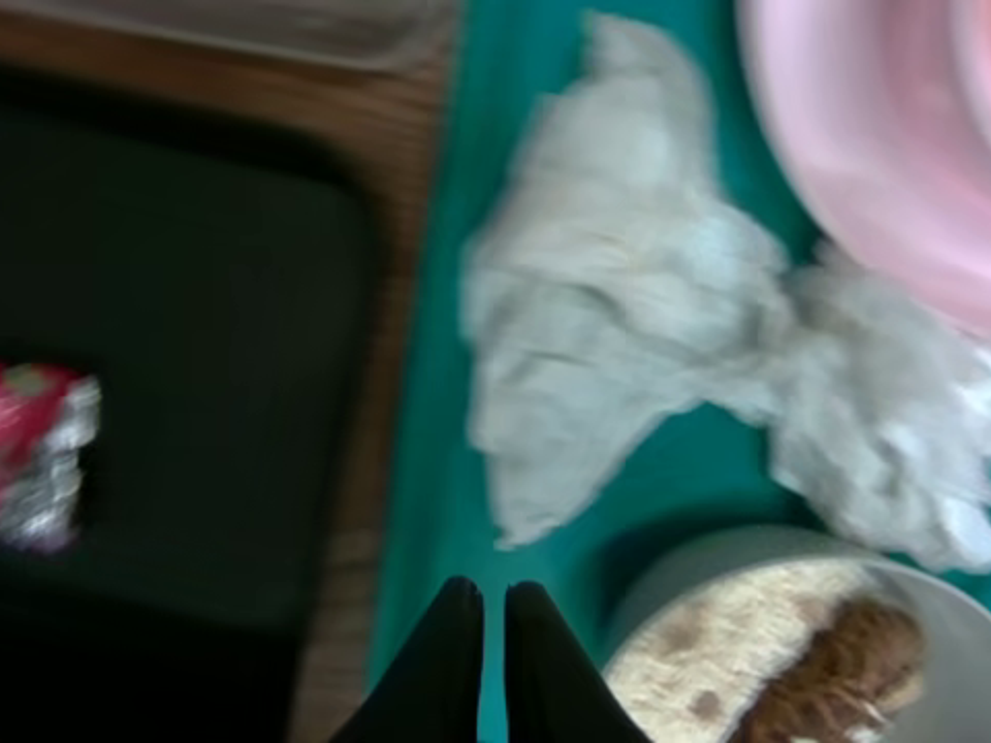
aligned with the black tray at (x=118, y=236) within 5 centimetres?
no
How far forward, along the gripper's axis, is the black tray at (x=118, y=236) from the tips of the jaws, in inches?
5.0 inches forward.
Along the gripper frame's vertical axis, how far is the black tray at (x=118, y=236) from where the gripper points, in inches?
0.8 inches up.
